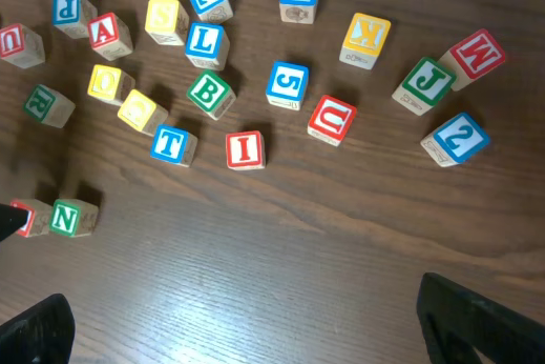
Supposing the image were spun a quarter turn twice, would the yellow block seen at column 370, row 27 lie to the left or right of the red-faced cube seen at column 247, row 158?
left
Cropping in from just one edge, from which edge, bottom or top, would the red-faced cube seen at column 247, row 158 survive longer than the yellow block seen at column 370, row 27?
top
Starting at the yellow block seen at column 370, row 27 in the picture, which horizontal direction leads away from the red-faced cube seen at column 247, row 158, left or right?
right
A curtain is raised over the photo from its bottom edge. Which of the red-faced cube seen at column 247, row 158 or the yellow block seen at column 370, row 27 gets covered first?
the red-faced cube
